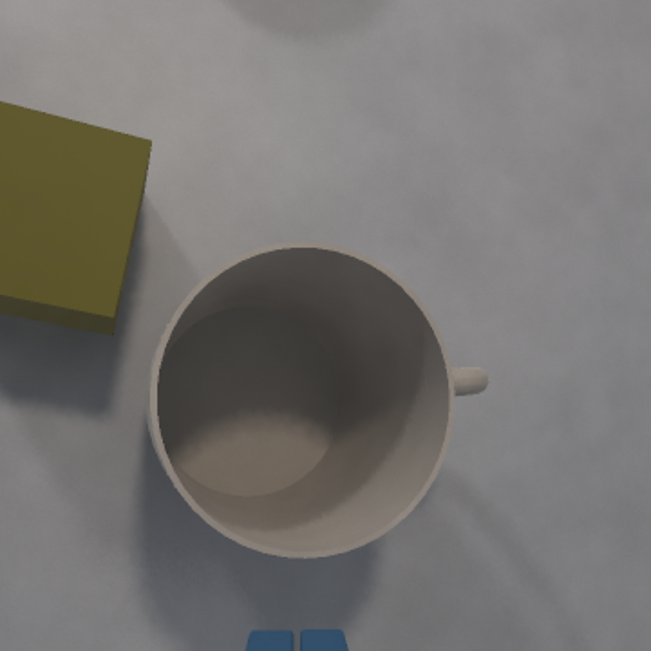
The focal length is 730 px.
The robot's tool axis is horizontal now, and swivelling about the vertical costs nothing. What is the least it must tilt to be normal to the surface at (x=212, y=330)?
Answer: 90°
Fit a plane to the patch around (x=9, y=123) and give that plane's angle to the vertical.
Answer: 90°
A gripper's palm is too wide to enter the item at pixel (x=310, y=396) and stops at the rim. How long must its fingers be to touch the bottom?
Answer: 9.9 cm
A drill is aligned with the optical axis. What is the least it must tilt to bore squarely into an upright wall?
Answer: 72°
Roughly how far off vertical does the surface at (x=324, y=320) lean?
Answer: 5°
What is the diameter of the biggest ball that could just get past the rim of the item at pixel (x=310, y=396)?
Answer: 9.1 cm
